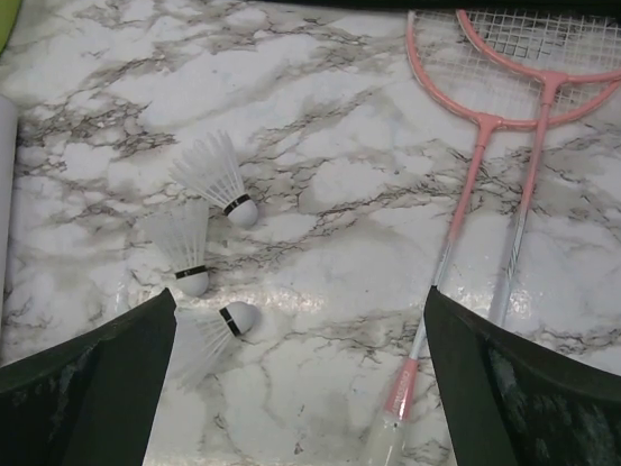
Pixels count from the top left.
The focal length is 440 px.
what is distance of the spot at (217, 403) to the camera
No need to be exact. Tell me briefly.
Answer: About 14 inches.
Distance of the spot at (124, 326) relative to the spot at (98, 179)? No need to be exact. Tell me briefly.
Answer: approx 15 inches
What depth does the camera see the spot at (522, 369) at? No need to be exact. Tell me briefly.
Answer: About 3 inches.
